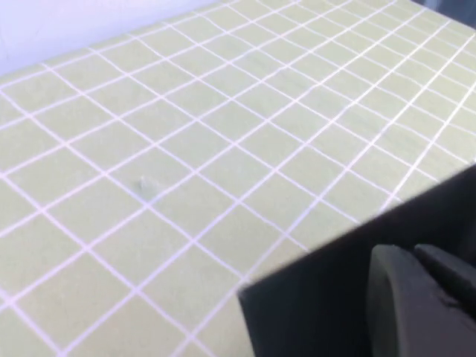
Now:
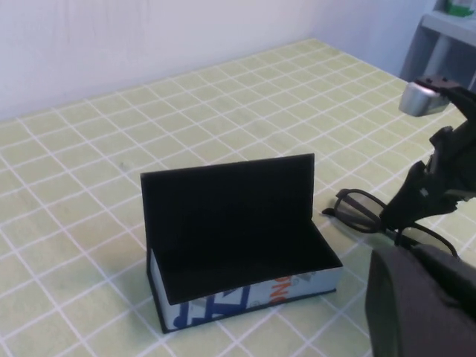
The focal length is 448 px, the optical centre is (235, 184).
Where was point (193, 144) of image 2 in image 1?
[240, 136]
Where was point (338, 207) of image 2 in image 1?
out of view
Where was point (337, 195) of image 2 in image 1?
out of view
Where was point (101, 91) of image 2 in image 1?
[67, 50]
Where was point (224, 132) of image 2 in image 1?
[276, 112]
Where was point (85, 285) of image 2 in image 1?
out of view
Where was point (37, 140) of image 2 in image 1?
out of view
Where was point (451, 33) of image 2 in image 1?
out of view
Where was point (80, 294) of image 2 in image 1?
out of view
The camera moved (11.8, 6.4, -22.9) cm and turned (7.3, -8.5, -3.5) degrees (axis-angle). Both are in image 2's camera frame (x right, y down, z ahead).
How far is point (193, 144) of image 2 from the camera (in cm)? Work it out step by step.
In image 1: (240, 136)
Lens distortion: small
Corrected for the turn = (240, 136) rotated by (-7.3, 8.5, 3.5) degrees = (308, 196)
Parallax in x = 308 - 193 = 115 px
Pixels from centre = 308 - 235 = 73 px
Depth = (focal length * move right - pixels from centre * move ahead) / parallax = (448 * 11.8 - 73 * (-22.9)) / 115 = (5286.4 - (-1671.7)) / 115 = 6958.1 / 115 = 60.5 cm
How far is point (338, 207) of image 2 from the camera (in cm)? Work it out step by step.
In image 1: out of view, so can't triangulate
Depth by eye: about 52.3 cm
